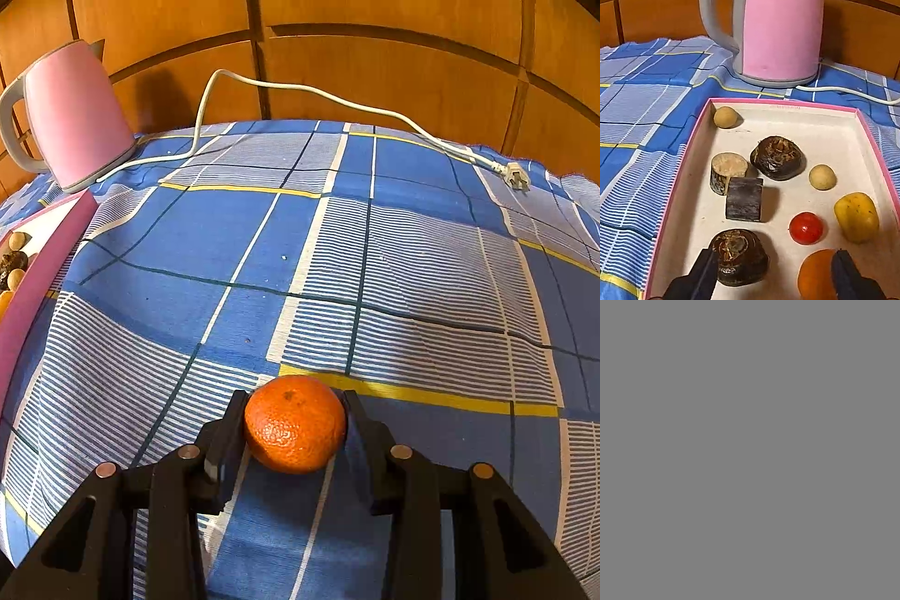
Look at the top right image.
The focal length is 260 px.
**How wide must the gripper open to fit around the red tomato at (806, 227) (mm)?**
29 mm.

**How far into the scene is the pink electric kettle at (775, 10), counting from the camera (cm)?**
28.7 cm.

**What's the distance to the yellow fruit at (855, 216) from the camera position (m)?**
0.201 m.

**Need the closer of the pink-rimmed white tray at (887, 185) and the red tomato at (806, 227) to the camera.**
The red tomato.

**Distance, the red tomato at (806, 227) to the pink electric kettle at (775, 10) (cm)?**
29.0 cm.

